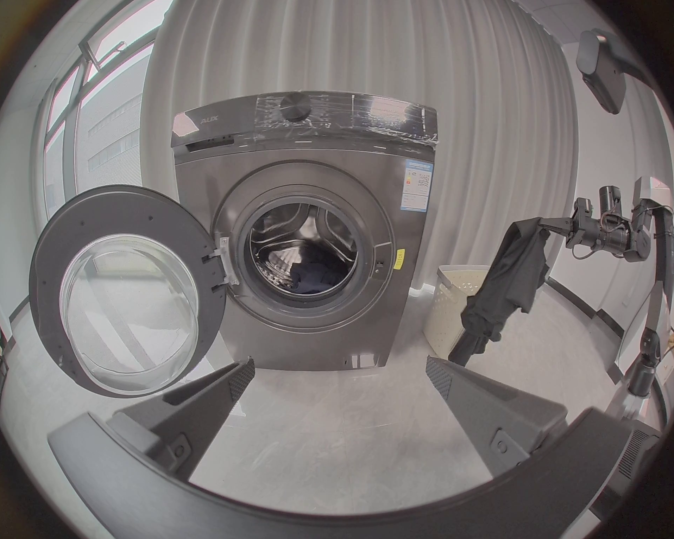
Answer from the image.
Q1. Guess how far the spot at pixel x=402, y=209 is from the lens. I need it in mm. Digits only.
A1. 383

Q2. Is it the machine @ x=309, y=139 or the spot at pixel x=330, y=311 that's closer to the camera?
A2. machine @ x=309, y=139

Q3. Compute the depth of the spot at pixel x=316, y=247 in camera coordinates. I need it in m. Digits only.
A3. 0.73

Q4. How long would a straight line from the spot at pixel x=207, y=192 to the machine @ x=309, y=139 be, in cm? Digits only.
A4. 25

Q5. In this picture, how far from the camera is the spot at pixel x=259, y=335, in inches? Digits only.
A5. 21

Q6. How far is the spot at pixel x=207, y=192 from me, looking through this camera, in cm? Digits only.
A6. 34

